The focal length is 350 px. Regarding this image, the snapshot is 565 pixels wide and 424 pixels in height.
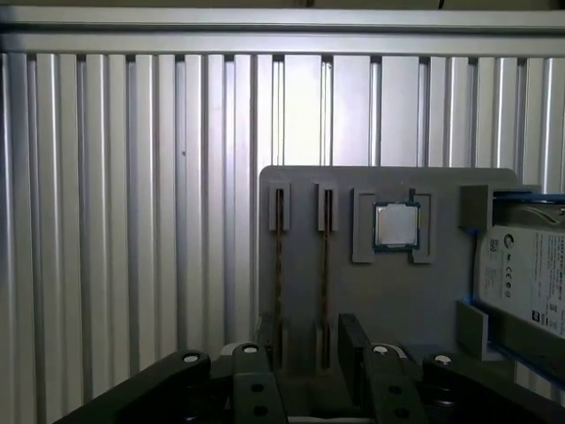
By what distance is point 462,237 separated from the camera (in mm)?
278

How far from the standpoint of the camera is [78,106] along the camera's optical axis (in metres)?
0.280

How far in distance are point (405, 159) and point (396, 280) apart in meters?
0.098

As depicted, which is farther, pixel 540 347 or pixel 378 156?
pixel 378 156

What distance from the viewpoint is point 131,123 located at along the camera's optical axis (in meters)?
0.283

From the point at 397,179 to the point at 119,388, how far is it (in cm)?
24.0

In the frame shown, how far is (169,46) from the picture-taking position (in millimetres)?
278

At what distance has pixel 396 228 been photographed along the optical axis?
0.265 meters

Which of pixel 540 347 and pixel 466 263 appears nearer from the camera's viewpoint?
pixel 540 347

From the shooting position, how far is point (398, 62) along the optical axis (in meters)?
0.279

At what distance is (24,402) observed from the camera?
0.291m

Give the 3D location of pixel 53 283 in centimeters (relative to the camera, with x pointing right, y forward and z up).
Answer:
(-19.0, 28.6, -5.6)

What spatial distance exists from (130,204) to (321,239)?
0.158 m

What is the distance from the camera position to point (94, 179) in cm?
28.2

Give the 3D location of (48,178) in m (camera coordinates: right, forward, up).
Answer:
(-0.191, 0.282, 0.030)

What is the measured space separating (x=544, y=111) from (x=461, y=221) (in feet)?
0.377
